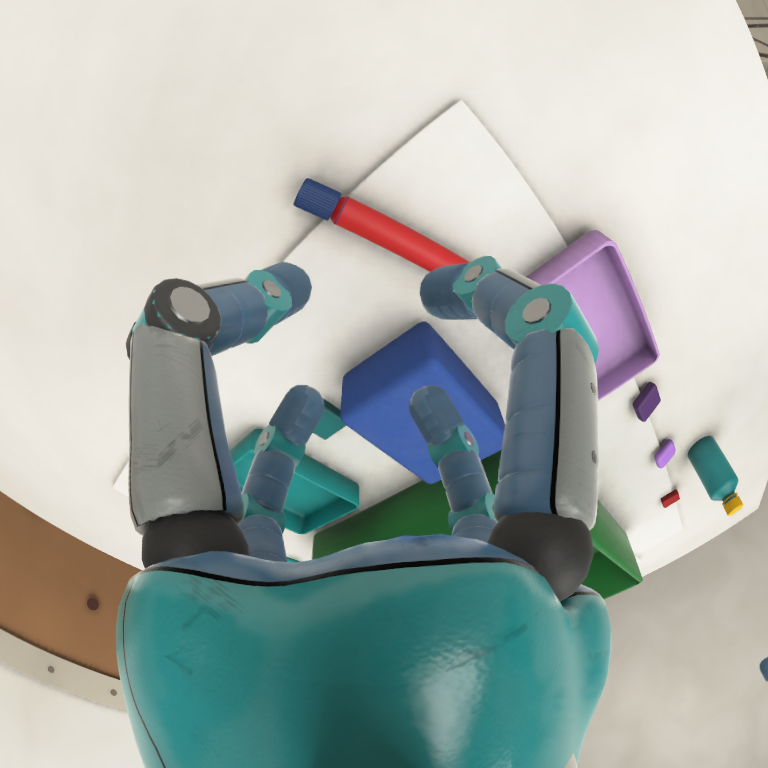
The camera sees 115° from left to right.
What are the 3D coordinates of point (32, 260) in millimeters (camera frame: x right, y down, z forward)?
(-284, -100, 205)

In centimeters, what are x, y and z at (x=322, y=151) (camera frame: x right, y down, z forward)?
(-3.5, -13.2, 18.8)

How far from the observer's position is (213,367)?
0.06 m

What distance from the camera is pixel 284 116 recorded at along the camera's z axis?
0.565 feet

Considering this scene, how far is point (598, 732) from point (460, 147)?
7.968ft

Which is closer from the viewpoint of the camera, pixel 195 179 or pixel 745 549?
pixel 195 179

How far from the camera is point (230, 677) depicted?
2.7 centimetres

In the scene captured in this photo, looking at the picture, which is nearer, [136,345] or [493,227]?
[136,345]

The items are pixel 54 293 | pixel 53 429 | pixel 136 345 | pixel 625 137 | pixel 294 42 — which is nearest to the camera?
pixel 136 345

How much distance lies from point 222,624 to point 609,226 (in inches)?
11.27

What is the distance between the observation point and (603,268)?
229 millimetres

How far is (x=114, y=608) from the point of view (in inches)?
31.13

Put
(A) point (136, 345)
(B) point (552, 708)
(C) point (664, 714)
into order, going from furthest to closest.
(C) point (664, 714) > (A) point (136, 345) > (B) point (552, 708)

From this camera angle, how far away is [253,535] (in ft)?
0.33

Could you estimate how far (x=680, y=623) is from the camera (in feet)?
4.13

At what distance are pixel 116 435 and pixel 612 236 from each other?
493 millimetres

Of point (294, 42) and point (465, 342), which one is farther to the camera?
point (465, 342)

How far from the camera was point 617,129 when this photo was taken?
172 mm

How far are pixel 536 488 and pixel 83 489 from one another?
23.94 inches

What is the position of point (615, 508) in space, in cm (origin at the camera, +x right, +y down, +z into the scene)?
(34.5, 18.6, 47.8)

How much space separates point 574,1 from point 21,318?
0.49 metres

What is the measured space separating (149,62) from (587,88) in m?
0.26

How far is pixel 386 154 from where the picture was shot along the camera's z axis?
191 millimetres
